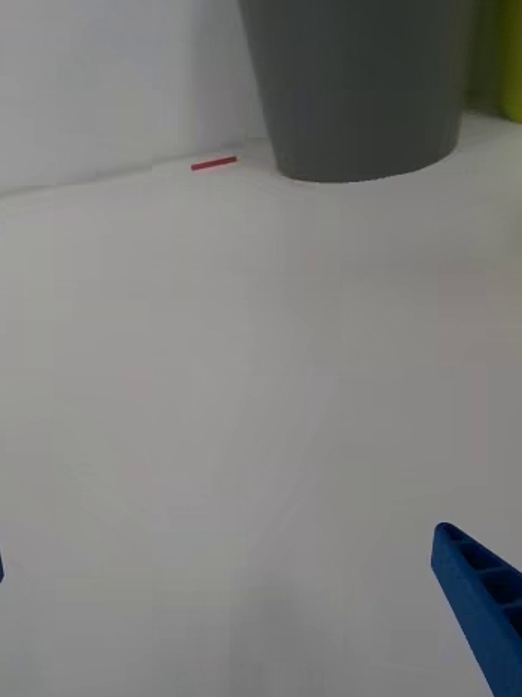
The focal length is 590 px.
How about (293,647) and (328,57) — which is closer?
(293,647)

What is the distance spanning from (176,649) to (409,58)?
41.2 cm

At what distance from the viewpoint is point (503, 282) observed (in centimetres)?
31.8

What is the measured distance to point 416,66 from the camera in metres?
0.43

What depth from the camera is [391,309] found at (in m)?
0.31

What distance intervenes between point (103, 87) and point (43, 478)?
46.1 cm

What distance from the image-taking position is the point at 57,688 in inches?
6.54

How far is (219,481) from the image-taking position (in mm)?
229

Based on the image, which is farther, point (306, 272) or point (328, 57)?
point (328, 57)

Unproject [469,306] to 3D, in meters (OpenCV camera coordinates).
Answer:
(0.104, -0.021, 0.304)

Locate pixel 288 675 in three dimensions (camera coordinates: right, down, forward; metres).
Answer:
(0.008, 0.093, 0.162)

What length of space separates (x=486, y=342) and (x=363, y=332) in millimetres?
58

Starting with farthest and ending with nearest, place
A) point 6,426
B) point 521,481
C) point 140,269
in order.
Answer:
point 140,269, point 6,426, point 521,481

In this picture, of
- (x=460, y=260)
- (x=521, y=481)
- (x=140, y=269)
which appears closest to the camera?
(x=521, y=481)

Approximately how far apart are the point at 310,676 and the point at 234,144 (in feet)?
1.81

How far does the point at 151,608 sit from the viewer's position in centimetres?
18.5

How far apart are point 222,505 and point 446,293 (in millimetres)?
174

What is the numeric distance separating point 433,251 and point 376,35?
0.17m

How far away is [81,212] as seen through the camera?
0.54m

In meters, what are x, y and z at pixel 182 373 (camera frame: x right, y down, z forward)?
(-0.040, 0.013, 0.294)

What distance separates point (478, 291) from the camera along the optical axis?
31.5 centimetres

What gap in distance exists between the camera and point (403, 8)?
0.41m

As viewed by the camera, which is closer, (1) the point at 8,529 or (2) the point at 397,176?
(1) the point at 8,529
